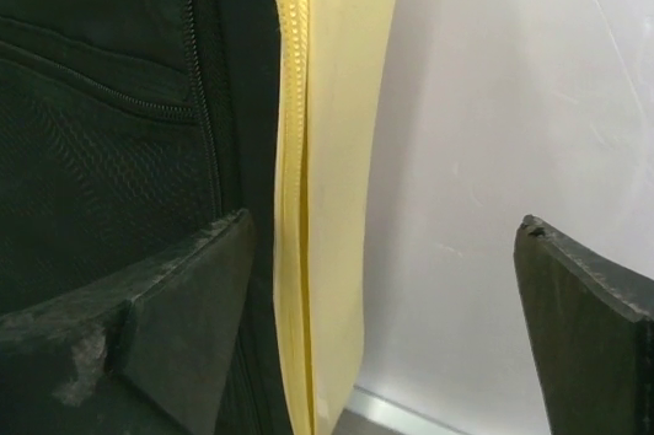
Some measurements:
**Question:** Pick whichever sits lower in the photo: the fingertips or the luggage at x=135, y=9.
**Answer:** The fingertips.

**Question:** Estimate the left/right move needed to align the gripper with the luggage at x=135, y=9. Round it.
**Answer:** Left 8 cm.

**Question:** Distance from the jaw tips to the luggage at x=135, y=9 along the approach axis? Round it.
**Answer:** 7 cm.

